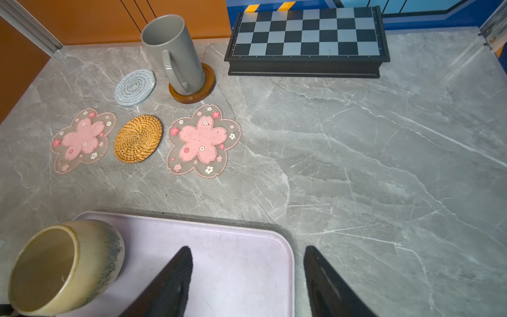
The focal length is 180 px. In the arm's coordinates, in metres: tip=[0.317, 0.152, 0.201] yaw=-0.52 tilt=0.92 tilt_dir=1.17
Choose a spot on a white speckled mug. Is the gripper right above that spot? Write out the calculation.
White speckled mug: at (85, 251)
Going straight down, the gripper lands at: (267, 251)
Error right in the picture ≈ -0.214 m
Error up in the picture ≈ -0.002 m
Picture right, in the arm's axes = (cos(yaw), sin(yaw)) = (cos(-0.52), sin(-0.52)) = (0.868, -0.497)
Picture up, in the arm's axes = (-sin(yaw), cos(yaw)) = (0.497, 0.868)
Move = error right × picture right + error up × picture up = -0.214 × (0.868, -0.497) + (-0.002) × (0.497, 0.868) = (-0.187, 0.105) m
Goal = tip + move = (0.317, 0.152) + (-0.187, 0.105) = (0.130, 0.257) m
Distance to move = √((-0.187)² + 0.105²) = 0.214 m
Lined up (within 0.02 m)? 0.214 ≥ 0.02, so no
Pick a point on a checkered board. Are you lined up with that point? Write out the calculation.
Checkered board: at (342, 31)
Going straight down, the gripper lands at: (267, 251)
Error right in the picture ≈ 0.172 m
Error up in the picture ≈ 0.382 m
Picture right, in the arm's axes = (cos(yaw), sin(yaw)) = (cos(-0.52), sin(-0.52)) = (0.868, -0.497)
Picture up, in the arm's axes = (-sin(yaw), cos(yaw)) = (0.497, 0.868)
Move = error right × picture right + error up × picture up = 0.172 × (0.868, -0.497) + 0.382 × (0.497, 0.868) = (0.339, 0.246) m
Goal = tip + move = (0.317, 0.152) + (0.339, 0.246) = (0.656, 0.398) m
Distance to move = √(0.339² + 0.246²) = 0.419 m
Lined up (within 0.02 m)? 0.419 ≥ 0.02, so no
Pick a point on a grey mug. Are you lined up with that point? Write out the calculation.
Grey mug: at (189, 78)
Going straight down, the gripper lands at: (267, 251)
Error right in the picture ≈ -0.145 m
Error up in the picture ≈ 0.291 m
Picture right, in the arm's axes = (cos(yaw), sin(yaw)) = (cos(-0.52), sin(-0.52)) = (0.868, -0.497)
Picture up, in the arm's axes = (-sin(yaw), cos(yaw)) = (0.497, 0.868)
Move = error right × picture right + error up × picture up = -0.145 × (0.868, -0.497) + 0.291 × (0.497, 0.868) = (0.019, 0.325) m
Goal = tip + move = (0.317, 0.152) + (0.019, 0.325) = (0.336, 0.477) m
Distance to move = √(0.019² + 0.325²) = 0.326 m
Lined up (within 0.02 m)? 0.326 ≥ 0.02, so no
